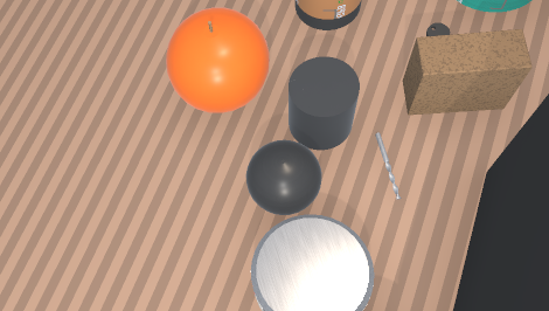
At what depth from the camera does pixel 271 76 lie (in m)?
0.498

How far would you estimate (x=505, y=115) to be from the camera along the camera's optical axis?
47.5 centimetres

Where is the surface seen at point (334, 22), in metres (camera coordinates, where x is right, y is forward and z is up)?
(0.051, 0.508, 0.116)

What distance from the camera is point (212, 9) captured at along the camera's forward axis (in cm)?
44.2

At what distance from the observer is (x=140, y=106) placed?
1.606ft

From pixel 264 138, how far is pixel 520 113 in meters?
0.205

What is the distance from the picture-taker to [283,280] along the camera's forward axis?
385 millimetres

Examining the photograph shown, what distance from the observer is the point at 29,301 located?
417 millimetres

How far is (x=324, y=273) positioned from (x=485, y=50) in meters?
0.200

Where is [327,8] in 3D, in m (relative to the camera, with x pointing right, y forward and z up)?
(0.043, 0.491, 0.124)

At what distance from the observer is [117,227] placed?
0.442m

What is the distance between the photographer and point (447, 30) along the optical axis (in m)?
0.508

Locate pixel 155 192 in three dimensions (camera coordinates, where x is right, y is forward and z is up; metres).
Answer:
(-0.098, 0.454, -0.030)

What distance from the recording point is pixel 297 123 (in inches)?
17.44
